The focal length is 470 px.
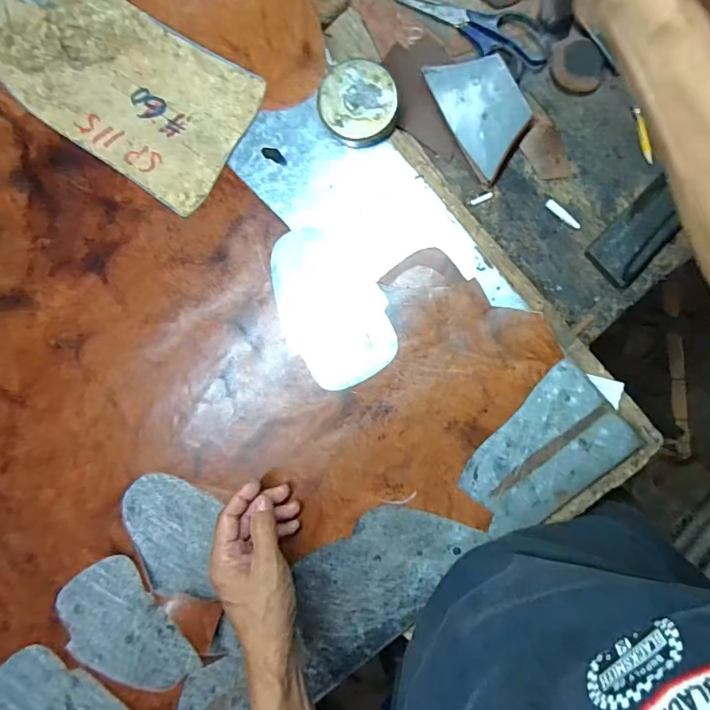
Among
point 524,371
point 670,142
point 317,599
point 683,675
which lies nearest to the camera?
point 683,675

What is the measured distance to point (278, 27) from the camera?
1.494 ft

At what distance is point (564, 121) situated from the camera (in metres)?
0.45

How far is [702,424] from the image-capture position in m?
1.26

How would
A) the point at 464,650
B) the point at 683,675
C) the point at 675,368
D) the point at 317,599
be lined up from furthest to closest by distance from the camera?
the point at 675,368
the point at 317,599
the point at 464,650
the point at 683,675

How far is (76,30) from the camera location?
18.33 inches

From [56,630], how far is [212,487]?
0.699 feet

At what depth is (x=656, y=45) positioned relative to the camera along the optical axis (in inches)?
10.13

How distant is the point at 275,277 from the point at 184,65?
0.752 feet

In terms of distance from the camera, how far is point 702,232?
28.6 centimetres

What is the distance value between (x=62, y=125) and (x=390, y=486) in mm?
482

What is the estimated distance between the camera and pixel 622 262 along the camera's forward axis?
1.455ft

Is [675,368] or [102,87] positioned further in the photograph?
[675,368]

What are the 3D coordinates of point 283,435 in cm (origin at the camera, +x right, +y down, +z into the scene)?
(-6.6, 7.5, 48.5)

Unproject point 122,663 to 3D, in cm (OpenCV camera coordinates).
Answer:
(-22.3, 29.9, 52.2)

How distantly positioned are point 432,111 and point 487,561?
43.8cm

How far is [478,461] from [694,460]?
1.22 metres

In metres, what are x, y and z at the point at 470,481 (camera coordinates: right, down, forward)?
(0.115, 0.120, 0.462)

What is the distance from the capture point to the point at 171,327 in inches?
19.52

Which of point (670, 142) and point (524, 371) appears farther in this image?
point (524, 371)

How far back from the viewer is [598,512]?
46.9 cm

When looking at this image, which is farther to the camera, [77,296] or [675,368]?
[675,368]

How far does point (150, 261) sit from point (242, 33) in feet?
0.81
